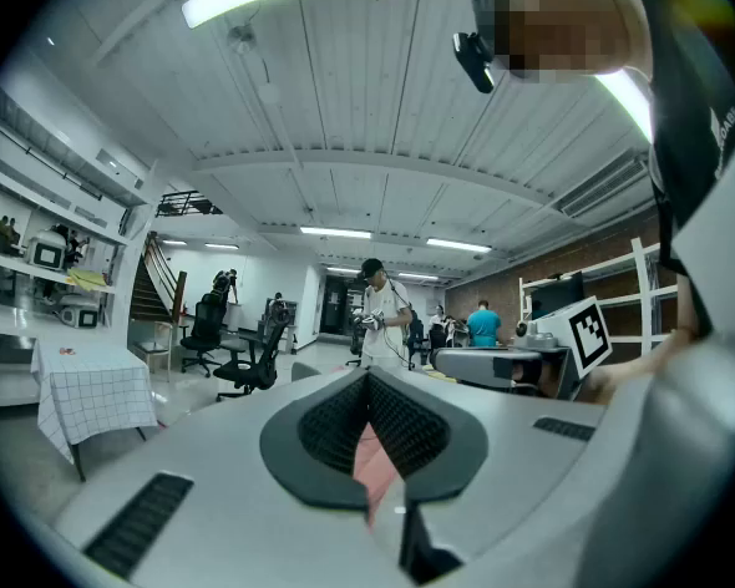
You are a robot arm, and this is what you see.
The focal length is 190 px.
Prompt: checking depth order, point (239, 293) or point (510, 239) nearer the camera?
Response: Point (510, 239).

Prompt: camera to point (325, 290) distance pls
Answer in m.
Response: 5.22 metres.

Prompt: Which is at a greater distance from the camera, point (287, 150) or point (231, 252)?
Response: Point (231, 252).

Prompt: Estimate the distance from the camera to point (330, 194). Answer in m.
Response: 2.58 metres.

Prompt: Please determine how far apart point (325, 290) and point (239, 293) are. Answer in m.
Response: 2.35 metres.

Prompt: Say the depth of point (498, 182). Answer in m.
Response: 1.74 metres.

